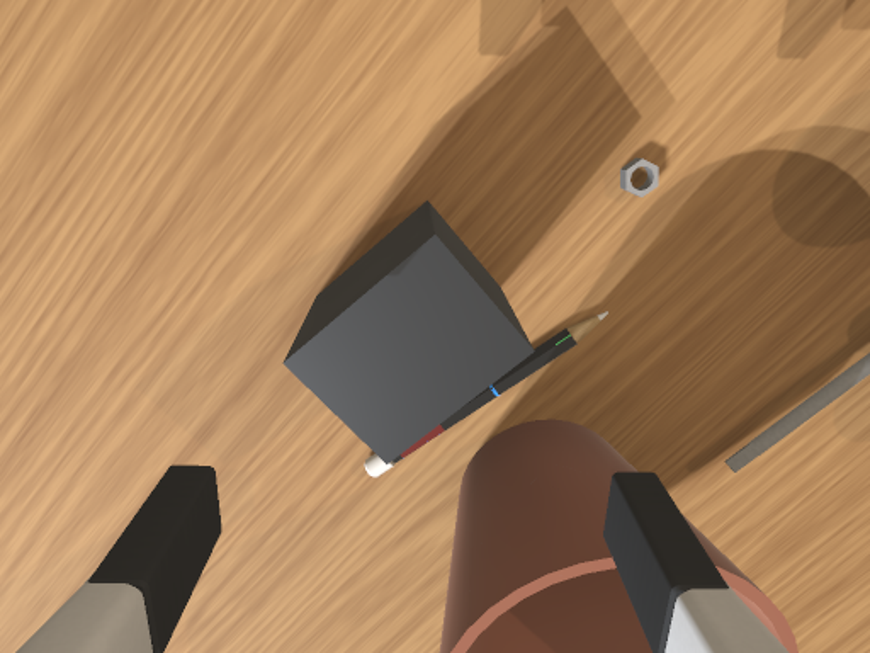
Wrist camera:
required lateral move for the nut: Right
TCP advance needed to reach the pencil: 0.085 metres
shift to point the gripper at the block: Left by 0.002 metres and up by 0.018 metres
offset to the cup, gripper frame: Right by 0.030 metres, down by 0.026 metres and forward by 0.021 metres
